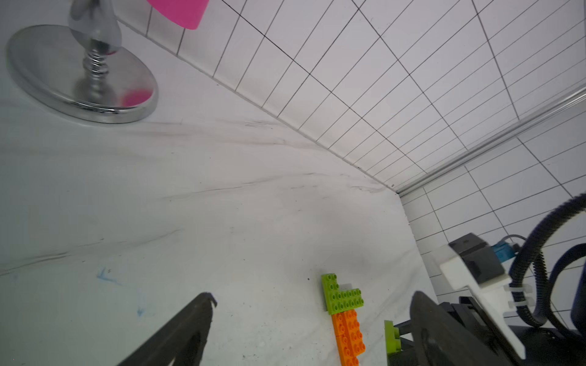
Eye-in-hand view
Prompt: Tell me the along-axis distance from the gripper's tips to the lime-green brick at pixel column 340, row 300.
A) 37.7 cm
B) 53.4 cm
C) 26.6 cm
D) 18.8 cm
Response: D)

Prompt: Based on the wrist camera, what up or down move of the end effector aligns it with the lime-green brick at pixel column 340, row 300?
A) down 26.8 cm
B) up 26.8 cm
Response: A)

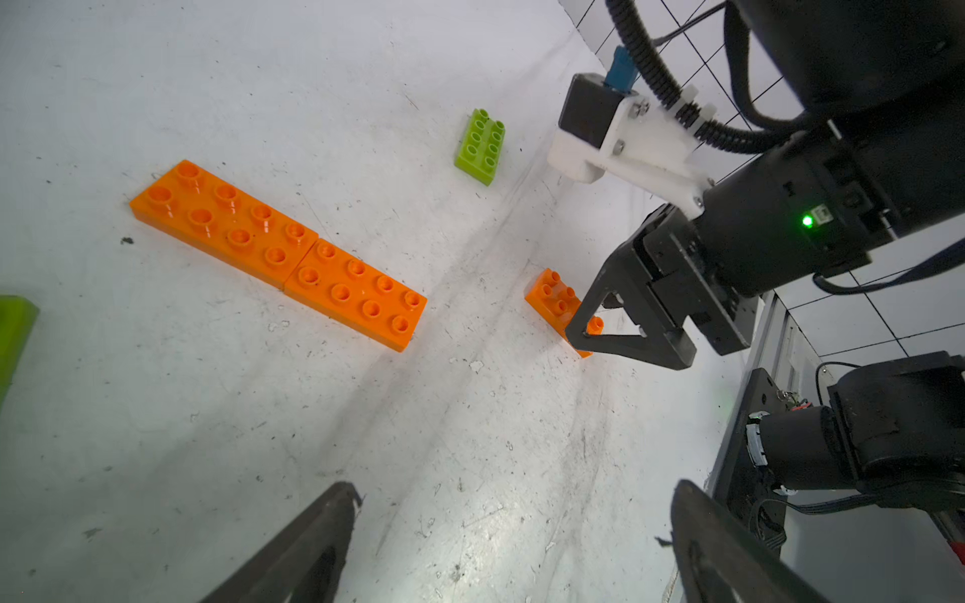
Prompt: Tell me the along-axis distance from the gripper's tips to the lime-green studded plastic brick at pixel column 477, row 160.
A) 80.8 cm
B) 42.0 cm
C) 21.8 cm
Response: C)

Prompt: Based on the wrist camera, what up or down move of the end effector aligns it with the lime-green studded plastic brick at pixel column 477, row 160?
A) down 6.2 cm
B) up 6.2 cm
Response: B)

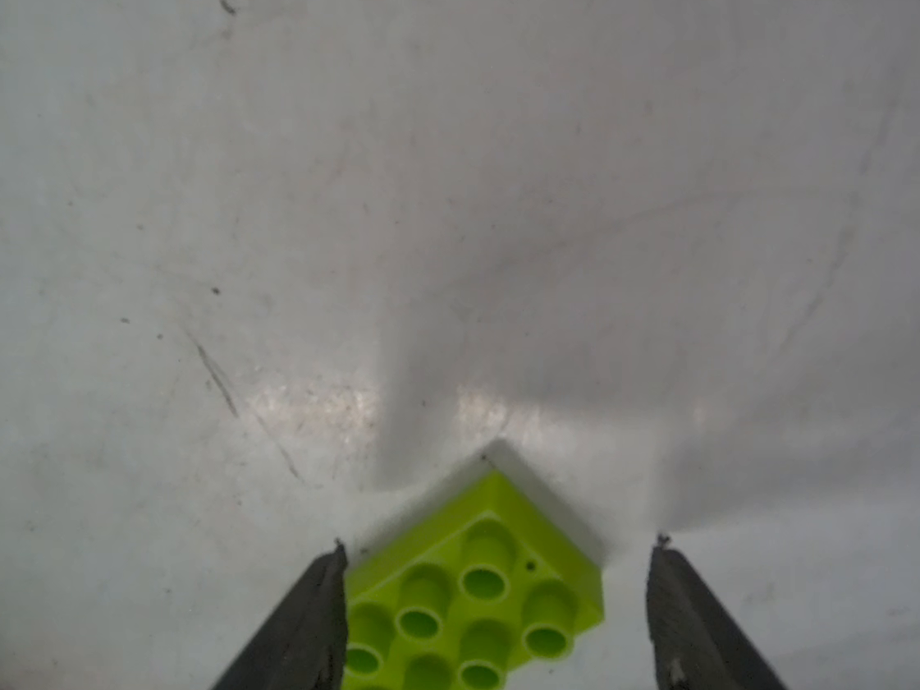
Prompt: Based on the wrist camera, what up or down move of the end effector aligns it with the lime-green lego brick at pixel column 476, row 596?
Response: down 0.4 cm

